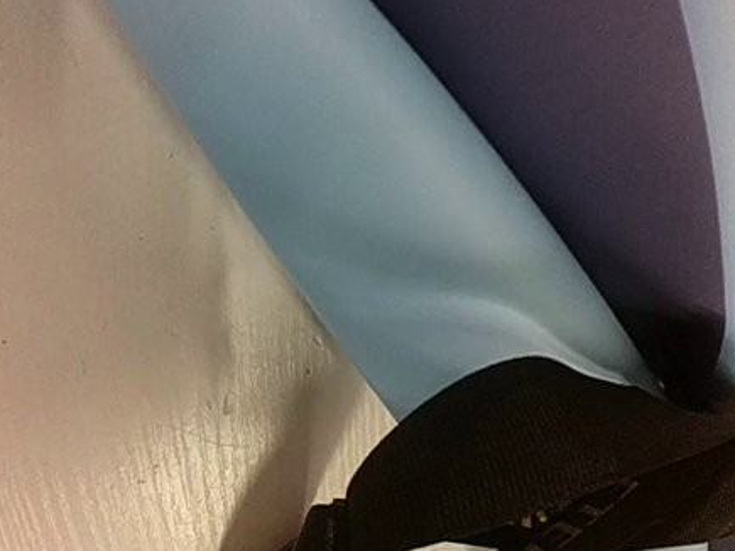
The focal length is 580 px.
viewer distance to the surface at (526, 411): 0.09 metres
farther object (the surface at (9, 70) | the surface at (399, 465)): The surface at (9, 70)
deeper of the surface at (560, 367) and the surface at (119, 139): The surface at (119, 139)
straight-line distance the surface at (9, 70) to the surface at (526, 411): 0.13 metres
the surface at (152, 548) depth: 0.14 metres
camera range to the surface at (190, 203): 0.14 metres
dist the surface at (119, 139) to the surface at (152, 548): 0.11 metres
d(the surface at (190, 203), the surface at (560, 367)): 0.09 metres
